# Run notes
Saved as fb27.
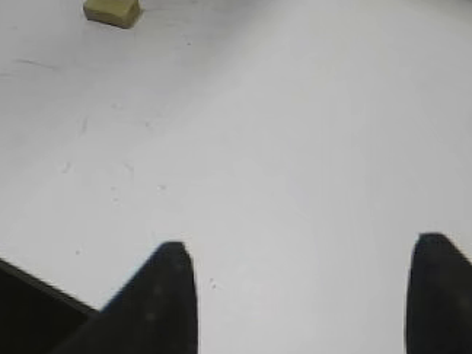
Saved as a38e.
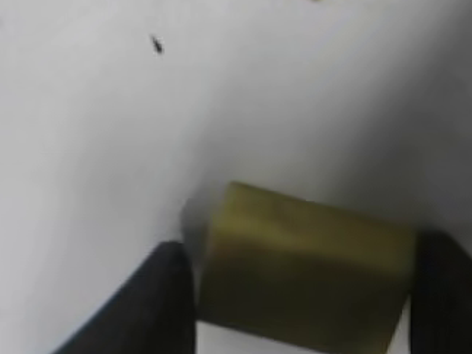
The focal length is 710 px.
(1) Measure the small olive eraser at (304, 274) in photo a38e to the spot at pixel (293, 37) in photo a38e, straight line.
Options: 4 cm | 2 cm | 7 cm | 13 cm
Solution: 4 cm
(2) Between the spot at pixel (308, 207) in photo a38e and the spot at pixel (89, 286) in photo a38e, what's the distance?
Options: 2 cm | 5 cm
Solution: 5 cm
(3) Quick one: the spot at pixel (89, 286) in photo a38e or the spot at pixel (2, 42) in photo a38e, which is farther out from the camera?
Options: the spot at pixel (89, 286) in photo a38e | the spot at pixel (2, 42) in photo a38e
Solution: the spot at pixel (89, 286) in photo a38e
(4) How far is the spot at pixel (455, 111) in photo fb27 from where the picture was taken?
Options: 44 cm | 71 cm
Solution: 44 cm
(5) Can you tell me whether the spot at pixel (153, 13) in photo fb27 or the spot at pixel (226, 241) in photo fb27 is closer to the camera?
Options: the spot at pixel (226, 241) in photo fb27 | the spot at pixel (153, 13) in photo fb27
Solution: the spot at pixel (226, 241) in photo fb27
